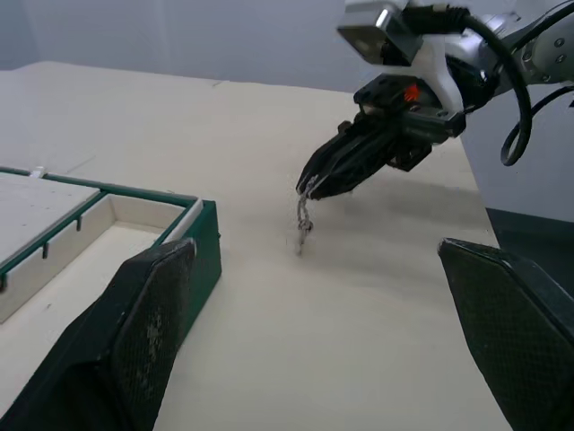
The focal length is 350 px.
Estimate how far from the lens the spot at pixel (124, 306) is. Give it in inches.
It's about 2.5 inches away.
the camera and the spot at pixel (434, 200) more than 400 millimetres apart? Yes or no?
No.
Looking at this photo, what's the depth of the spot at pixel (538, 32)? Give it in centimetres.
It's about 22.9 centimetres away.
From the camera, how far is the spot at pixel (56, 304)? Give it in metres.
0.157 metres or so.
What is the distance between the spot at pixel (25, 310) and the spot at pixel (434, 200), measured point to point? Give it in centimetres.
Approximately 29.9 centimetres.
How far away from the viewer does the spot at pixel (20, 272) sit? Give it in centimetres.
Its depth is about 15.4 centimetres.
